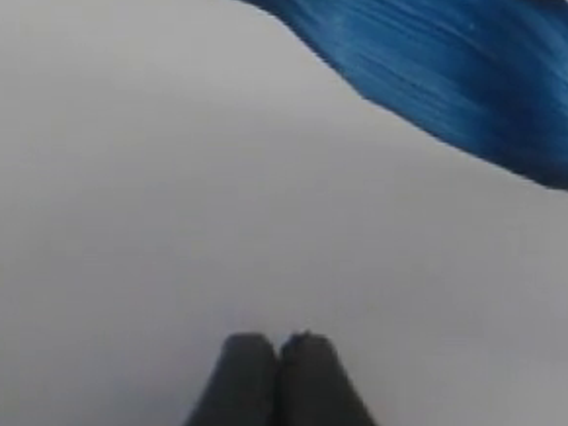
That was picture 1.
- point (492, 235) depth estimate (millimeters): 141
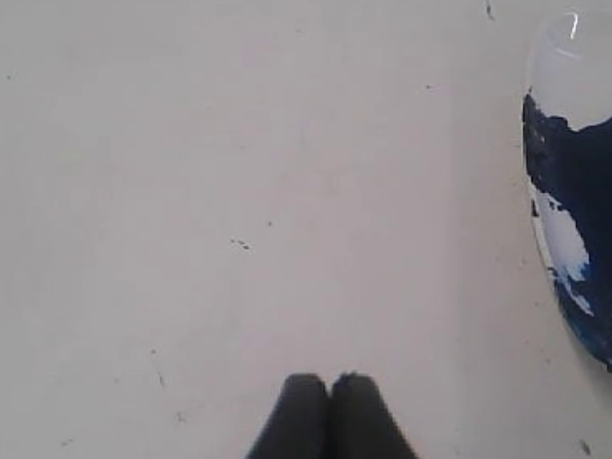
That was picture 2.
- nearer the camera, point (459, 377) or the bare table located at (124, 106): point (459, 377)
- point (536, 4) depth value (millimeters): 443
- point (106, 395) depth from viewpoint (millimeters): 269
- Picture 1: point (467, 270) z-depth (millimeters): 140
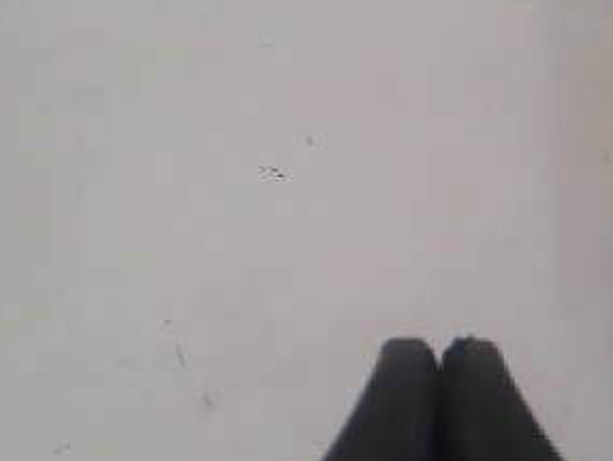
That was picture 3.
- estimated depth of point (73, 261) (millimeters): 309
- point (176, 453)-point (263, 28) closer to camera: point (176, 453)
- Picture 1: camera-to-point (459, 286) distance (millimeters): 140
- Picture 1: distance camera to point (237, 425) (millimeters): 94
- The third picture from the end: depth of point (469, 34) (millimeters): 143
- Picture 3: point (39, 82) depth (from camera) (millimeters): 364
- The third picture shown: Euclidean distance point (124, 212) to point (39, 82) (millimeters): 73
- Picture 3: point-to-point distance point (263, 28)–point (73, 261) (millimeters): 111
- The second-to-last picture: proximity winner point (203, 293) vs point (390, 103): point (203, 293)
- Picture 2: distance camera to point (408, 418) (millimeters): 260
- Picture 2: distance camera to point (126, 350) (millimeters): 282
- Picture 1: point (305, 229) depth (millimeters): 139
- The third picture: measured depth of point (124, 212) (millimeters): 319
